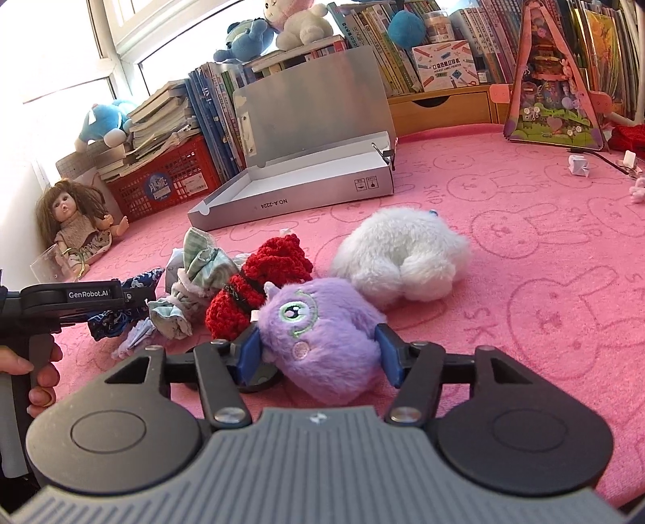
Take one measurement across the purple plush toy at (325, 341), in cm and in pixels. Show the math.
Real size ≈ 4.8 cm
Endpoints: (261, 341), (375, 341)
Apparent size = 375 − 261 = 114 px
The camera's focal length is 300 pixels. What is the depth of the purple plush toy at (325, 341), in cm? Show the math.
Distance from the camera = focal length × real size ÷ apparent size = 300 × 4.8 ÷ 114 = 12.6 cm
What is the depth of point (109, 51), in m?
0.655
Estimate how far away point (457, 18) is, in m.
0.402
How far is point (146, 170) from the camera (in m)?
0.674
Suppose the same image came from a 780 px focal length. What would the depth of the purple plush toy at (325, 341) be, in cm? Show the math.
Distance from the camera = focal length × real size ÷ apparent size = 780 × 4.8 ÷ 114 = 32.8 cm
